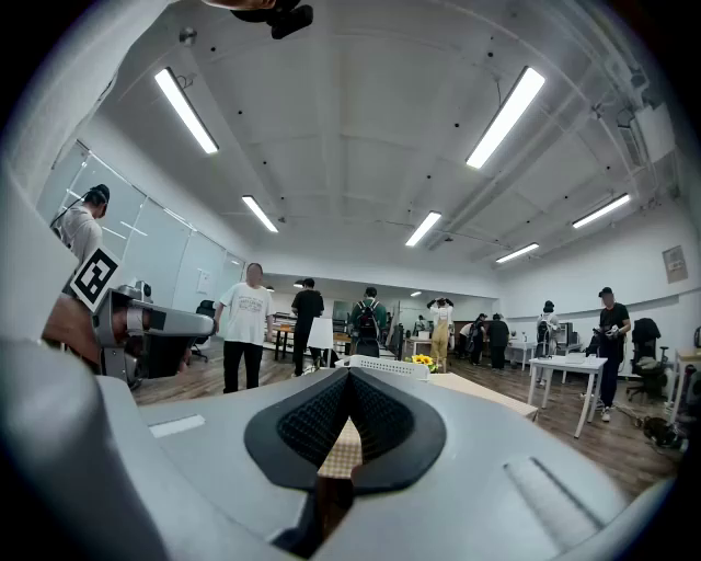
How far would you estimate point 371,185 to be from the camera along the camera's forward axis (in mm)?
2868

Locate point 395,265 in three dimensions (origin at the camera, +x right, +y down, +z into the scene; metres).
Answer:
(1.206, -0.445, 4.316)

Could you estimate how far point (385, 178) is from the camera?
2635 millimetres

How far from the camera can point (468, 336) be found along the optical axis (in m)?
4.280

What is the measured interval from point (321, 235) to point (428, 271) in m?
3.129

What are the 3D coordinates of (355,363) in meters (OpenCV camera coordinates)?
(0.022, 0.394, 0.757)

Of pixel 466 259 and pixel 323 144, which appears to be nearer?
pixel 323 144

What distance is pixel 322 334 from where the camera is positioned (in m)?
0.896

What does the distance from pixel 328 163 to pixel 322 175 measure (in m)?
0.328

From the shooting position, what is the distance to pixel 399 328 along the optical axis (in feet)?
12.570

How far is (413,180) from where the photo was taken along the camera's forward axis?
254.6 centimetres

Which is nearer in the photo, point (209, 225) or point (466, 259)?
point (209, 225)

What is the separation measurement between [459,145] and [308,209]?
3313 mm

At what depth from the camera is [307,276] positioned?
13.556 feet

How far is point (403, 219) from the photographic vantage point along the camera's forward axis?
372.0cm

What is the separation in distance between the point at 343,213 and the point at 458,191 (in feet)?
8.256

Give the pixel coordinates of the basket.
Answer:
[391, 369]

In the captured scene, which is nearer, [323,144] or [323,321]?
[323,321]
